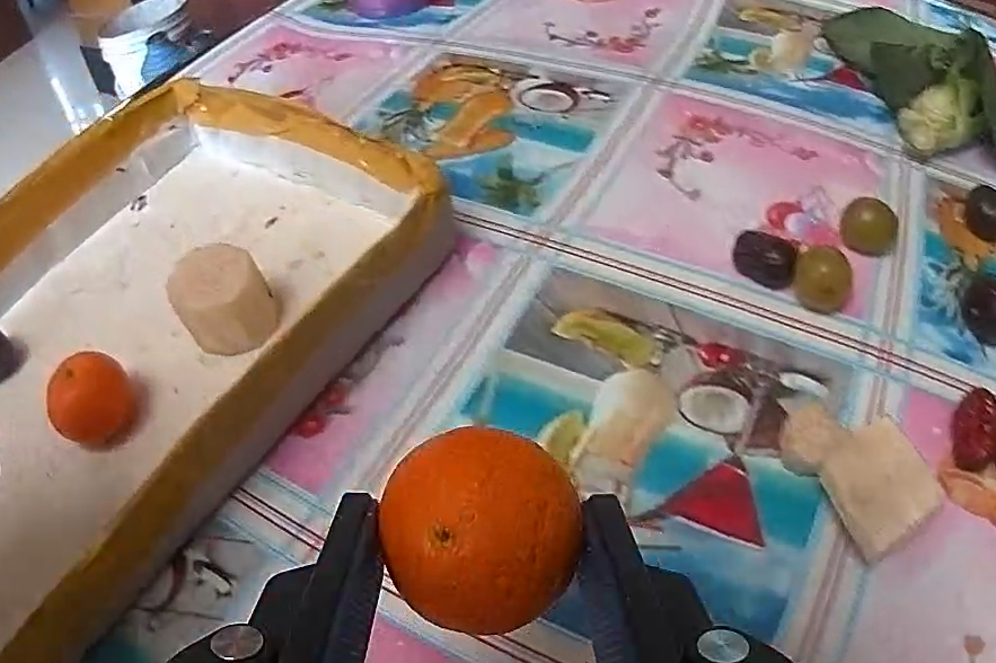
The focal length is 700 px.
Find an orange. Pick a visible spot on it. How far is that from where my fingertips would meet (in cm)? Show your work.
Where the fingertips would meet: at (477, 524), depth ≈ 12.9 cm
Orange: at (479, 519), depth ≈ 10.1 cm
Forward = object depth - fingertip depth = 10.1 - 12.9 = -2.8 cm
Right of the fingertips ≈ 0.0 cm
Down from the fingertips ≈ -0.9 cm
Distance = sqrt(forward^2 + right^2 + down^2) = sqrt((-2.8)^2 + 0.0^2 + (-0.9)^2) = 2.9 cm
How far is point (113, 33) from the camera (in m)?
1.68
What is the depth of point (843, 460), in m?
0.18
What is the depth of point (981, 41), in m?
0.26
